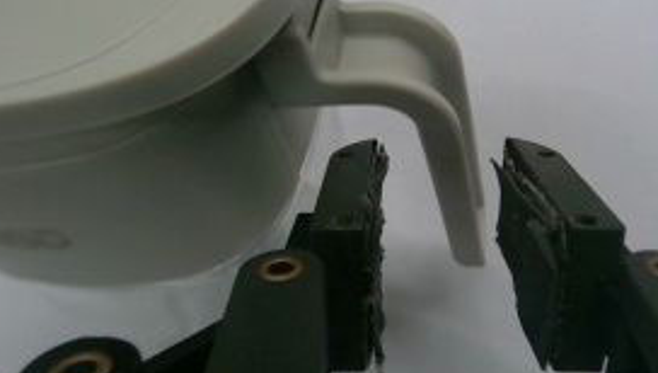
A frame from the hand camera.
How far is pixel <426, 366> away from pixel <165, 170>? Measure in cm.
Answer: 9.9 centimetres
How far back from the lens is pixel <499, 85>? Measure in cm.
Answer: 20.3 centimetres
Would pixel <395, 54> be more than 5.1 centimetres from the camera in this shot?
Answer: yep
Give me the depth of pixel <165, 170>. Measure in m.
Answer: 0.085 metres
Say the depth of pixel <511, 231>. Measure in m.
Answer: 0.092 metres
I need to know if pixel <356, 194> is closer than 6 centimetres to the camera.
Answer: nope
